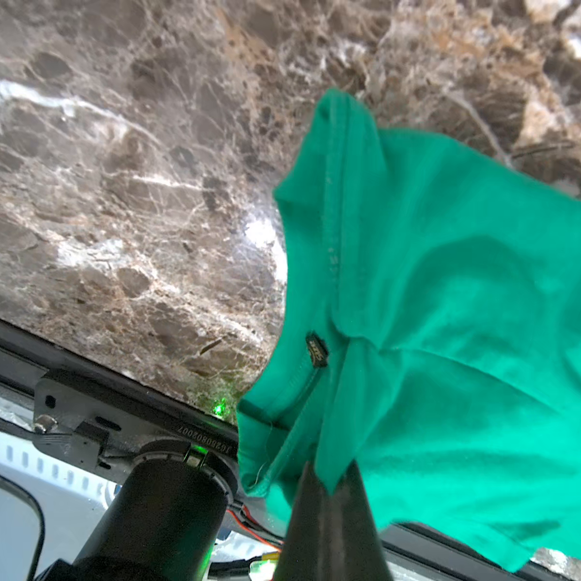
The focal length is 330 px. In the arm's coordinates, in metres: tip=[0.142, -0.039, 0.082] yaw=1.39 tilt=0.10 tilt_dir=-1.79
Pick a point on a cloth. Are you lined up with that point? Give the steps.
Cloth: pixel (553, 392)
Spot straight below the gripper: (343, 326)
Offset right in the image ≈ 0.093 m
Offset up in the image ≈ -0.014 m
Image right, in the arm's axes = (cos(yaw), sin(yaw)) = (cos(1.39), sin(1.39)) = (0.180, 0.984)
Image up, in the arm's axes = (-sin(yaw), cos(yaw)) = (-0.984, 0.180)
Move = offset right × image right + offset up × image up = 0.093 × (0.180, 0.984) + (-0.014) × (-0.984, 0.180) = (0.031, 0.089) m
Goal = tip + move = (0.142, -0.039) + (0.031, 0.089) = (0.173, 0.050) m
Distance to move = √(0.031² + 0.089²) = 0.094 m
Lined up (within 0.02 m)? 0.094 ≥ 0.02, so no
